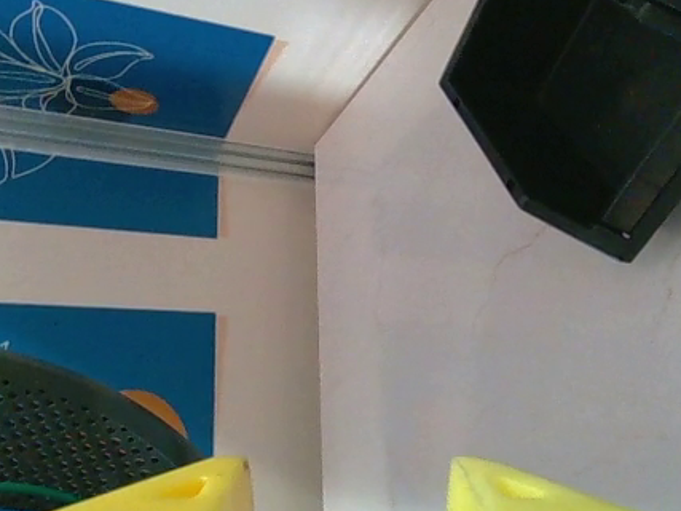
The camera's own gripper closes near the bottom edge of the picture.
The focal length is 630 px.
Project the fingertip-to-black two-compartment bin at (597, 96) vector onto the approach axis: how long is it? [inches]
13.6 in.

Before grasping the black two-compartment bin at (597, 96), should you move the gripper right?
Yes.

